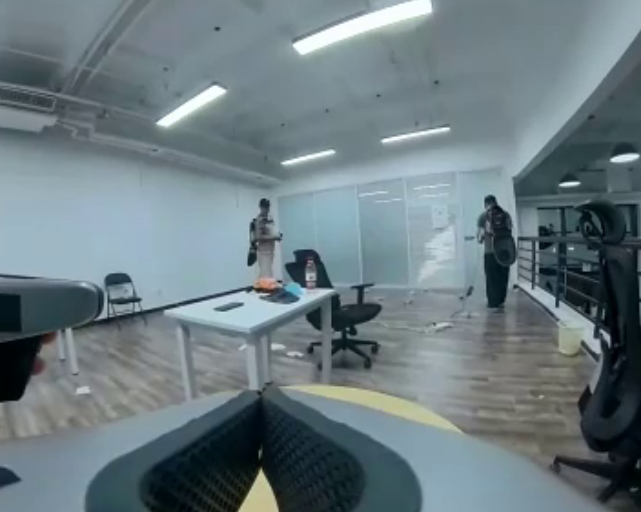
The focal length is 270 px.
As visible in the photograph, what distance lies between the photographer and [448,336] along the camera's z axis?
296.2cm

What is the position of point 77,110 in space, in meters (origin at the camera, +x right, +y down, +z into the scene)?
(-3.121, -1.988, 2.506)

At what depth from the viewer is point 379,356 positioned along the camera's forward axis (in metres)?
2.554

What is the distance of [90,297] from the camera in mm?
121

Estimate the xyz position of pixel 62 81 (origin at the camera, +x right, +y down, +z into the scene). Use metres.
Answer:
(-3.158, -2.300, 2.192)

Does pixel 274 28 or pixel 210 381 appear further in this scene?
pixel 274 28

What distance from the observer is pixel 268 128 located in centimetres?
575.5

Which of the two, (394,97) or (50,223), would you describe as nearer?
(50,223)

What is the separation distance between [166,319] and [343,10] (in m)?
4.802

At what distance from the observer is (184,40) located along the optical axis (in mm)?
2581

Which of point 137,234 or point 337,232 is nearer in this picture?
point 137,234

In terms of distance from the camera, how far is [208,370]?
217.5 cm

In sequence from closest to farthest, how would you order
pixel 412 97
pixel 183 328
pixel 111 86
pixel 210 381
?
pixel 183 328, pixel 210 381, pixel 111 86, pixel 412 97

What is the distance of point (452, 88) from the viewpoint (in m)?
4.373

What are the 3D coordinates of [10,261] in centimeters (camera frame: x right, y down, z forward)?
(-388.3, 8.1, 215.4)

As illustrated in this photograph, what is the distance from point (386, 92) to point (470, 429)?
197.68 inches

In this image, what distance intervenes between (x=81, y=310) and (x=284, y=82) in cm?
484.3

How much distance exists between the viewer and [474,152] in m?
5.083

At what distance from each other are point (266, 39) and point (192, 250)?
3.743 metres

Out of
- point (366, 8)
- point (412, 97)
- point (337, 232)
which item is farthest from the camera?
point (337, 232)

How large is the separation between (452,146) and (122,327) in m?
6.670

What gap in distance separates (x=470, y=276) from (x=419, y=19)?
4325 millimetres

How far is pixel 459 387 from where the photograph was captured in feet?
6.233
